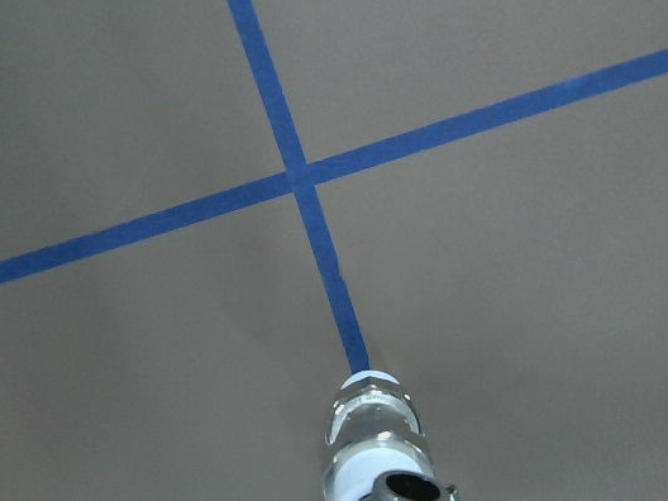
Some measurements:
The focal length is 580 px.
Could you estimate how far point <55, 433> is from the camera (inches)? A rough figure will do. I'd estimate 11 in.
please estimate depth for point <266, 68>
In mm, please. The camera is 256 mm from point <266, 68>.
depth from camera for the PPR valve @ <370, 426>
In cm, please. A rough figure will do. The depth is 21 cm.
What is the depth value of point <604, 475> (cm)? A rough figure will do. Estimated at 28 cm.
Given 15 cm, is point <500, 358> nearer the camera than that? No
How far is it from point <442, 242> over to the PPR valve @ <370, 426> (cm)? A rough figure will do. Estimated: 9 cm.
